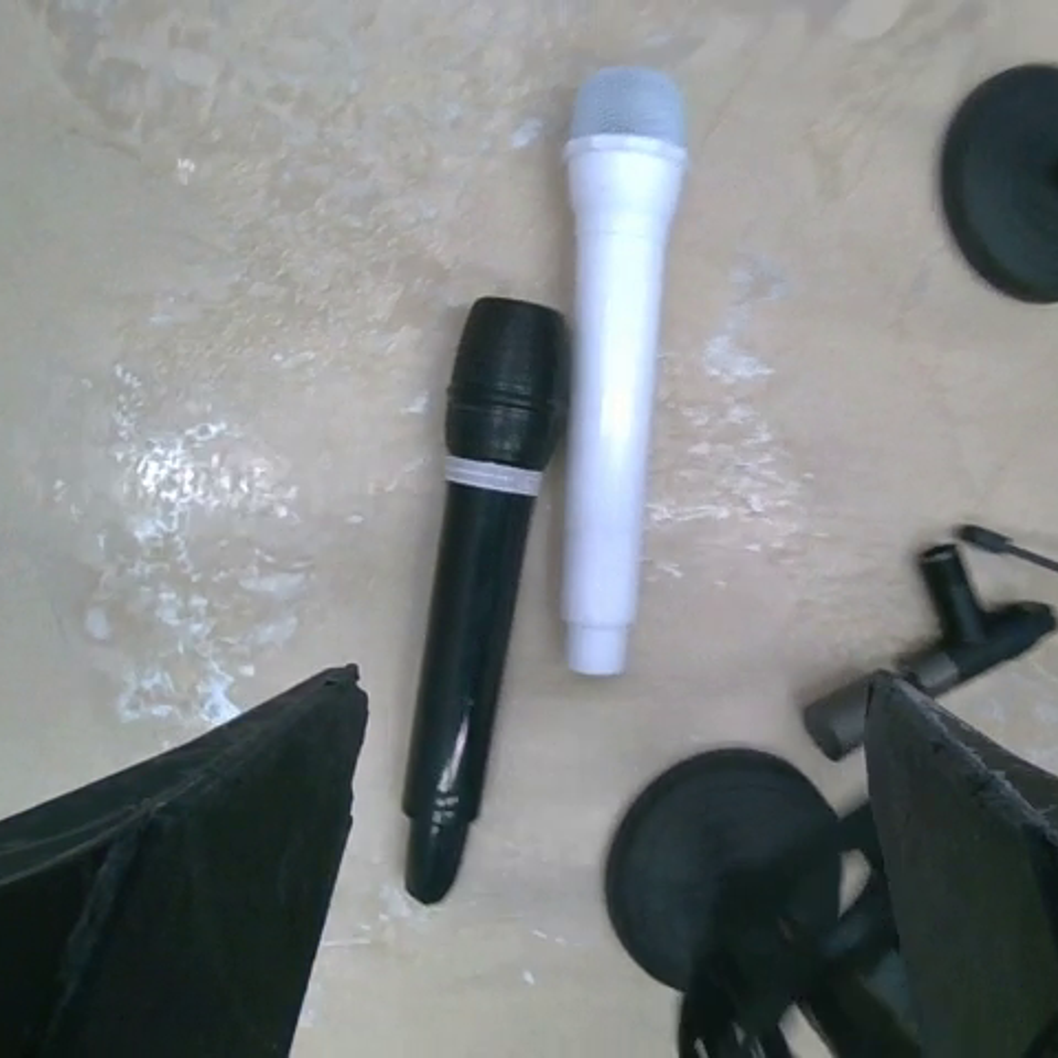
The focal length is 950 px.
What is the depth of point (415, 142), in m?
0.370
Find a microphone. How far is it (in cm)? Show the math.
Location: (622, 155)
Edges: (623, 669), (626, 69)
Span in the image = √((626 - 623)² + (669 - 69)²) = 600 px
Physical span ≈ 23.0 cm
Depth = focal length · physical span / span in the image = 950 · 23.0 / 600 = 36.4 cm
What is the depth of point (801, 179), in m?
0.417
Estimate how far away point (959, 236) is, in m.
0.437
